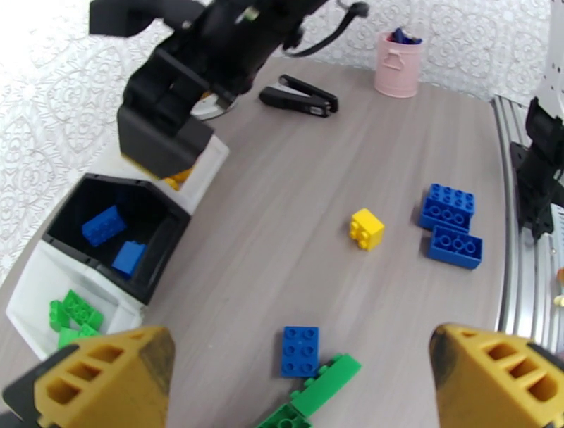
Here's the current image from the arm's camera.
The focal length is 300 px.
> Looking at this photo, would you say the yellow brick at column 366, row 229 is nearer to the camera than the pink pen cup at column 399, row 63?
Yes
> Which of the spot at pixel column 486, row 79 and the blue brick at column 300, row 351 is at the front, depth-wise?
The blue brick at column 300, row 351
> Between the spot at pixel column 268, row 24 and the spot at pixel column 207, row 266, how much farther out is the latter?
Approximately 7.1 inches
